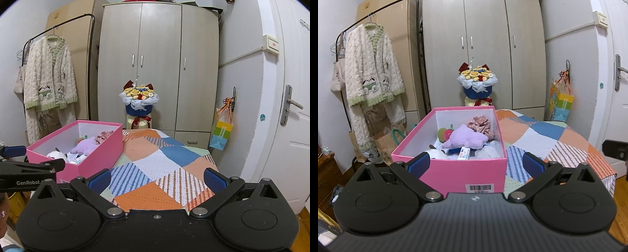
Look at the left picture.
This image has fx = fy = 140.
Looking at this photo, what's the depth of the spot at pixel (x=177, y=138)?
It's roughly 1337 millimeters from the lens.
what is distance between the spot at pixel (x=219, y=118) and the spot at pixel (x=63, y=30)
Approximately 1780 millimeters.
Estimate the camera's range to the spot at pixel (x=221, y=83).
I'd estimate 1135 millimeters.
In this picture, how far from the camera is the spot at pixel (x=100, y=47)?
The spot at pixel (x=100, y=47) sits about 1017 millimeters away.
